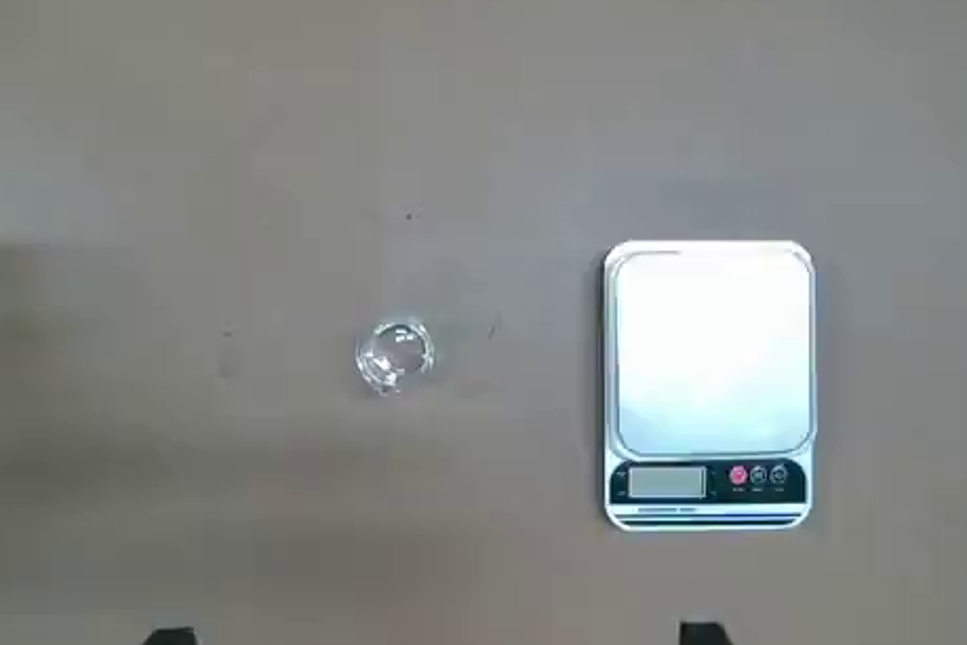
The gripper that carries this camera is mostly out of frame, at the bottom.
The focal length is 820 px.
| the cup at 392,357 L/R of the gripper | Left |
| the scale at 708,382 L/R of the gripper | Right |
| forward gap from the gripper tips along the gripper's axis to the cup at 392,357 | 43cm |
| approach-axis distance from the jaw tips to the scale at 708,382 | 41cm |
